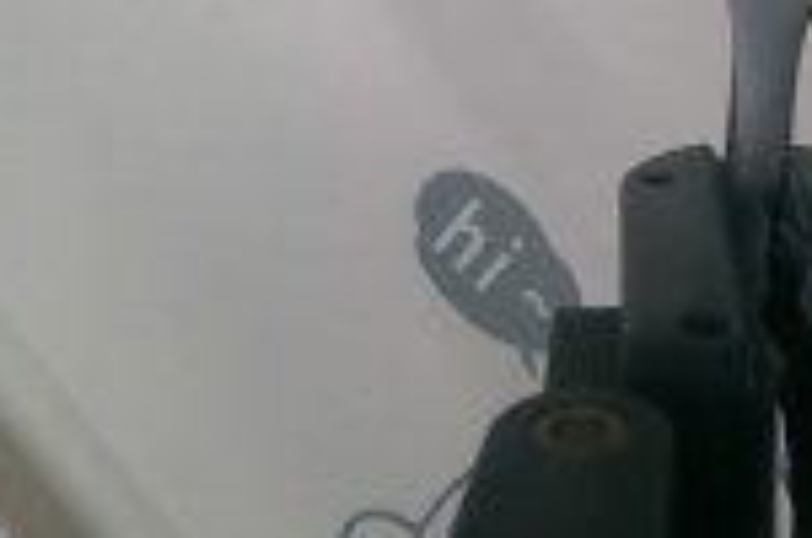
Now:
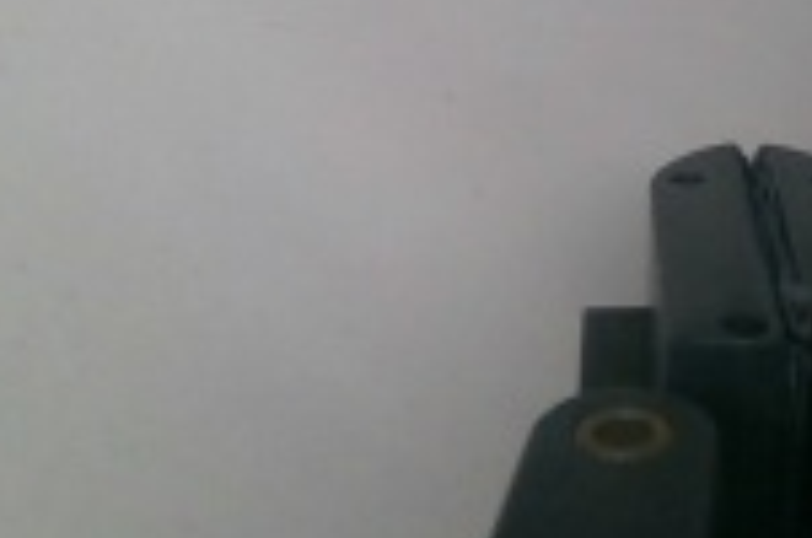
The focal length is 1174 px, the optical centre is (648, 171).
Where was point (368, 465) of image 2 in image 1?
out of view
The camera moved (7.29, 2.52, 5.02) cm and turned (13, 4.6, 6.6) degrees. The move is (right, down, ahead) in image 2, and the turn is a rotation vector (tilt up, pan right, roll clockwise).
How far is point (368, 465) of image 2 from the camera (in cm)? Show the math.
In image 1: out of view, so can't triangulate
Depth by eye ≈ 11.4 cm
